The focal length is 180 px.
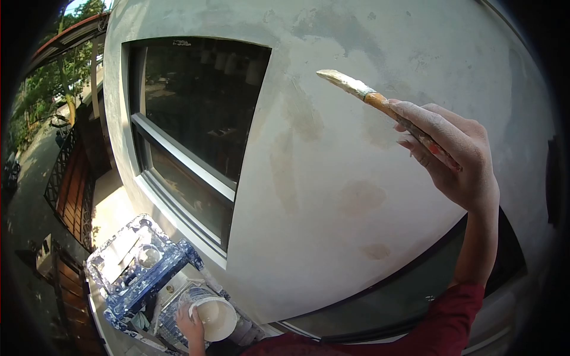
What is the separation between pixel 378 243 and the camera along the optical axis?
1.096 feet

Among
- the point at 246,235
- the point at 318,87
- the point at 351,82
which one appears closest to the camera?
the point at 351,82

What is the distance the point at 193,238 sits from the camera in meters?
0.934

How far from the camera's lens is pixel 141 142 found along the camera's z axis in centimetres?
94.1

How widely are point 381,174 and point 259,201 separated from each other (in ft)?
0.967

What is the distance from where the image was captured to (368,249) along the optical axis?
1.161 ft

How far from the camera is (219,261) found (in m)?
0.878

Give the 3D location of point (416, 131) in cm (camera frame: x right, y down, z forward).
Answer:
(11.2, -4.2, 11.8)

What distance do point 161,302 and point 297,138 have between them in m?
2.452

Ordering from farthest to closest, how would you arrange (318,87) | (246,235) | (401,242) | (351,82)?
(246,235) → (401,242) → (318,87) → (351,82)

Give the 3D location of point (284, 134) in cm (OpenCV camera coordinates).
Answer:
(0.4, -8.9, 33.1)

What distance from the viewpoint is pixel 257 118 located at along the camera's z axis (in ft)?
1.128

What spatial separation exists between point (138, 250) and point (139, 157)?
1.015m

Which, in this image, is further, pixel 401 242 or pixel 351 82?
pixel 401 242

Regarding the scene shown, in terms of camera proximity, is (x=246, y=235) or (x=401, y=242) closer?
(x=401, y=242)

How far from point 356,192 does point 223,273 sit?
35.81 inches

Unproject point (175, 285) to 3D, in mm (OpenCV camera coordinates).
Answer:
(-1298, 1261, 1693)

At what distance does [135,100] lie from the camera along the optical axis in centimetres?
78.1

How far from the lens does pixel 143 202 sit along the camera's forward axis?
1.203 meters

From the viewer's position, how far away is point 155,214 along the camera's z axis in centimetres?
111.4

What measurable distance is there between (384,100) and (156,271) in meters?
0.477

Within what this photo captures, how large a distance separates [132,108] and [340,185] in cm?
124.5

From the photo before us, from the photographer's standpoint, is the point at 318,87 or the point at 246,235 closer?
the point at 318,87
